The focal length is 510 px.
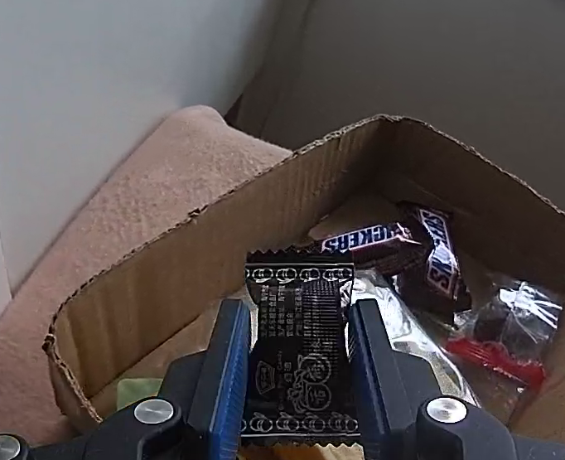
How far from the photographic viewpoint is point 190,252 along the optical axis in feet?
0.687

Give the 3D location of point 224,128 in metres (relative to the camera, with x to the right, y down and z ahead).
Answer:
(-0.043, -0.076, 0.376)

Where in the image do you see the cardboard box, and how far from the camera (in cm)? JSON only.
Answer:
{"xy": [176, 245], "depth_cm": 20.0}

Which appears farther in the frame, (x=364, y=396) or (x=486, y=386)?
(x=486, y=386)

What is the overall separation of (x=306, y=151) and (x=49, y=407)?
0.172m

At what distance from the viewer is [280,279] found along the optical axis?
13.1 centimetres

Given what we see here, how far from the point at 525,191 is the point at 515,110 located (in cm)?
50.3

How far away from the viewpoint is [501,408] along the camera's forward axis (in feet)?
0.769

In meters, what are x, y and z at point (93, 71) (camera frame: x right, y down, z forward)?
(-0.096, -0.078, 0.236)

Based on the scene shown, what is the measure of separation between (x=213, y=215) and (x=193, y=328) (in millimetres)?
56

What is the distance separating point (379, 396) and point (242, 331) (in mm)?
37

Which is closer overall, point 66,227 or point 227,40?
point 66,227

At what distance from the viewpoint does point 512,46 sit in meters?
0.660

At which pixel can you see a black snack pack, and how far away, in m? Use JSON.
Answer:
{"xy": [301, 348], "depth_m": 0.120}

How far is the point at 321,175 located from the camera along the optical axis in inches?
11.18

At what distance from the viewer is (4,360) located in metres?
0.194

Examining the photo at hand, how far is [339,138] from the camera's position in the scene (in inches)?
11.03

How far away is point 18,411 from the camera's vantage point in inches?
7.10

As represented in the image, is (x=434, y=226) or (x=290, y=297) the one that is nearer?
(x=290, y=297)
